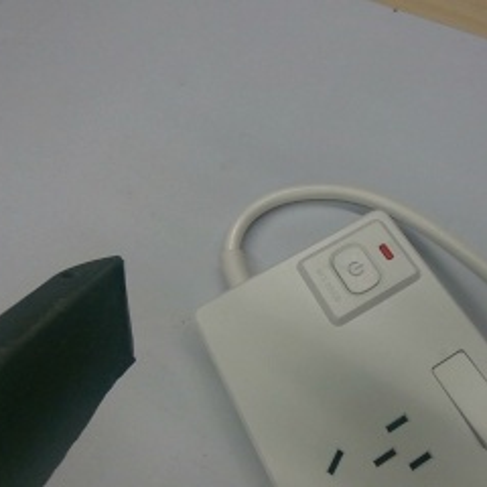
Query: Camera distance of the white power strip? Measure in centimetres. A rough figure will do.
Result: 14 centimetres
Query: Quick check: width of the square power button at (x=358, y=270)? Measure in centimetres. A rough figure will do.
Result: 4 centimetres
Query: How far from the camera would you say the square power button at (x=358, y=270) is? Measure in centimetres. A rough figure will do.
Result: 16 centimetres
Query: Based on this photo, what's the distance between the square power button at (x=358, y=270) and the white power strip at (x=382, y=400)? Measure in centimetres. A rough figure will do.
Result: 5 centimetres
